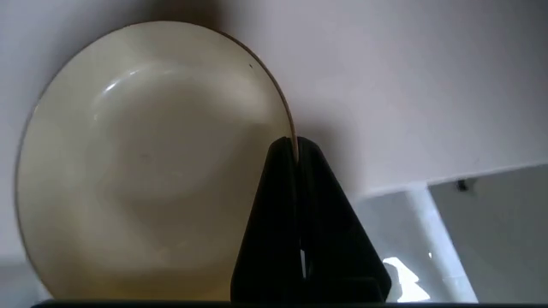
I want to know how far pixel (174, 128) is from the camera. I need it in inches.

6.2 inches

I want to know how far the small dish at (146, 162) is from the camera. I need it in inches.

6.3 inches

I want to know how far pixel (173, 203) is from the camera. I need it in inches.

6.2 inches

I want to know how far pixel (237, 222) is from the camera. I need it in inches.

6.0 inches

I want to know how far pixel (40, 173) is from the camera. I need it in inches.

5.6 inches

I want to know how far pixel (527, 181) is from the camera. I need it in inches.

8.4 inches

